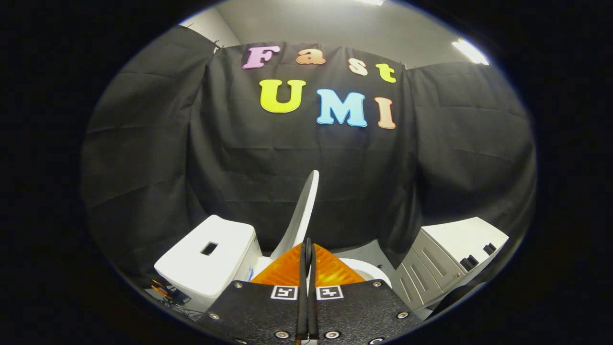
How far away from the viewer does point <420, 220> sit?
=> 104.8 cm.
Compared to the white tank at pixel <210, 261>, how much farther from the lens is point <352, 128>?
=> 76.9 cm.
How long would a straight line from the white tank at pixel <210, 261> to the dark cloth wall at pixel <249, 163> be?
=> 78.9 cm.
Is distance camera to the dark cloth wall at pixel <249, 163> smaller than 40 cm?
=> No.
Point <188, 170> is how far from the camera?
=> 79.5 cm.
depth of point <398, 227>
=> 123.2 cm.
What's the straight distance from point <240, 196> over to point <352, 128>?
=> 94.1 cm.
what depth is point <263, 189> at
=> 100.1 cm.
